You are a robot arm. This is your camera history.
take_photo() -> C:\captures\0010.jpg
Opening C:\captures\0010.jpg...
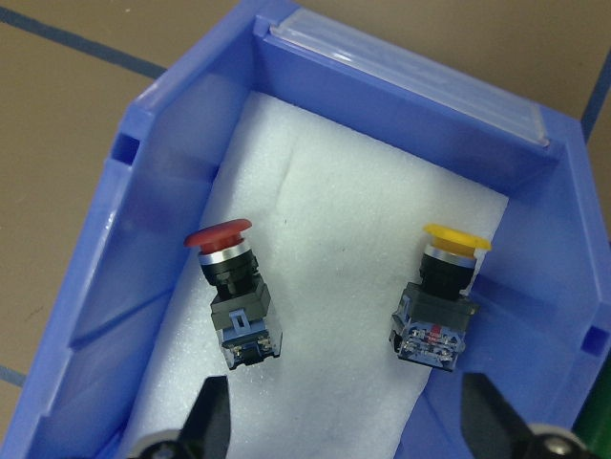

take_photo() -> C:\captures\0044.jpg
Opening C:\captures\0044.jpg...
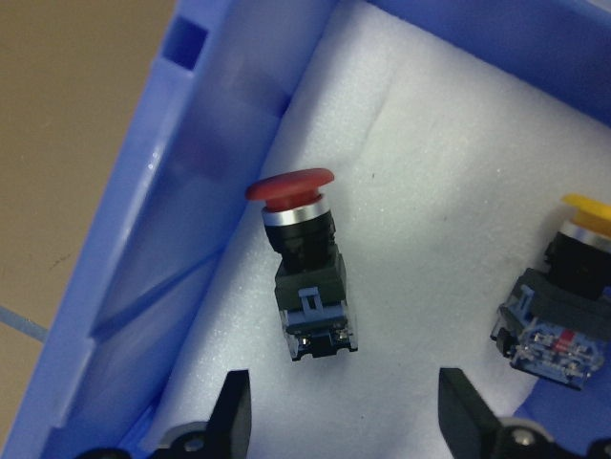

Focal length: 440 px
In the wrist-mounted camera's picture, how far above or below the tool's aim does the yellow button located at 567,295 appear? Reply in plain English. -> Target offset 2.8 cm up.
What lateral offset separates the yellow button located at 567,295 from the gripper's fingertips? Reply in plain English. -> For the yellow button located at 567,295: 9.5 cm to the right.
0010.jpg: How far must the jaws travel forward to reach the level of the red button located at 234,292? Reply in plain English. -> Approximately 8.4 cm.
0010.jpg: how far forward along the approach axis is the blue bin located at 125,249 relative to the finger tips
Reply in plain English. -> 3.0 cm ahead.
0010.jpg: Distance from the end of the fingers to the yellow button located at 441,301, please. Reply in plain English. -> About 10.6 cm straight-line.
